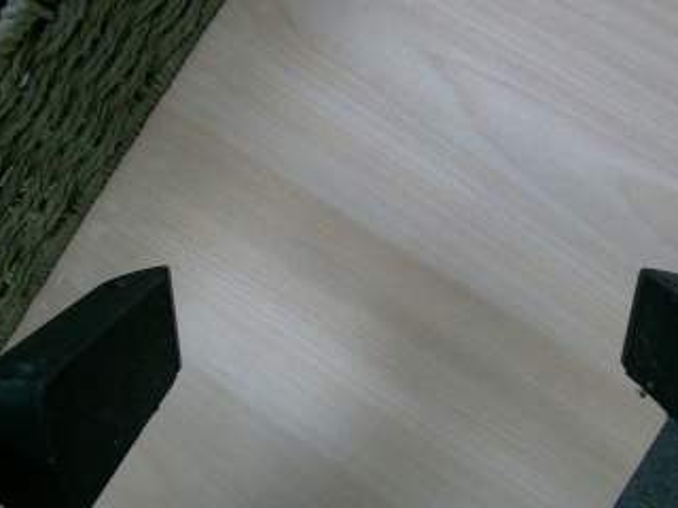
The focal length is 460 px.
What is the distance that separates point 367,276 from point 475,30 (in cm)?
10.4

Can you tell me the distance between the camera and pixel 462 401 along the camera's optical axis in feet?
0.553

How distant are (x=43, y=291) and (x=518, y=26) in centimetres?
21.5

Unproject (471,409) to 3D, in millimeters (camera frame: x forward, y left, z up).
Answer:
(168, -49, -58)

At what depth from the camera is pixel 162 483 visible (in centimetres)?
18.1

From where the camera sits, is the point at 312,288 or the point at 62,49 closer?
the point at 62,49

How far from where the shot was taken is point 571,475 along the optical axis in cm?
16.3

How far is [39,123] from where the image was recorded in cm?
14.3

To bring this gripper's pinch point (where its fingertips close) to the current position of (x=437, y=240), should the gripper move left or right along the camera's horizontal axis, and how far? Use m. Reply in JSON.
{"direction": "right", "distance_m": 0.024}

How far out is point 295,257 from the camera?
0.179 m

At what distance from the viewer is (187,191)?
7.30 inches

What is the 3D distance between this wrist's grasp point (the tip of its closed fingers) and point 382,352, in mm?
68

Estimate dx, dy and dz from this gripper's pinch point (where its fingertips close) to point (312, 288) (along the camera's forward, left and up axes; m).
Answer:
(0.066, 0.024, -0.005)

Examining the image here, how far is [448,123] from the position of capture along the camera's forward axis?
0.174 meters

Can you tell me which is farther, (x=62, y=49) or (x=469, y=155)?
(x=469, y=155)

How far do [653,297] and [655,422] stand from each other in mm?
108

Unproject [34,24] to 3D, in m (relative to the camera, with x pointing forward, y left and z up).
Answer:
(0.123, 0.080, 0.060)

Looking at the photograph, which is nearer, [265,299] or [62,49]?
[62,49]

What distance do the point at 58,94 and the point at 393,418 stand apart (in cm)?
15.5

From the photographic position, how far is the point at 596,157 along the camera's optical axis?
16.7cm

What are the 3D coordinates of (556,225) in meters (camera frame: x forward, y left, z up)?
(0.168, -0.081, 0.011)

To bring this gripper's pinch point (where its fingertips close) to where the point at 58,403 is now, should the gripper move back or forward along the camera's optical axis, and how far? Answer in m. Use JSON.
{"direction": "back", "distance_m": 0.051}

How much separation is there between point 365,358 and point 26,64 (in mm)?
139

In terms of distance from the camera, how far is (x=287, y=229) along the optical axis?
180 millimetres

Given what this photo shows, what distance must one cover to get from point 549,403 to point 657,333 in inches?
3.68
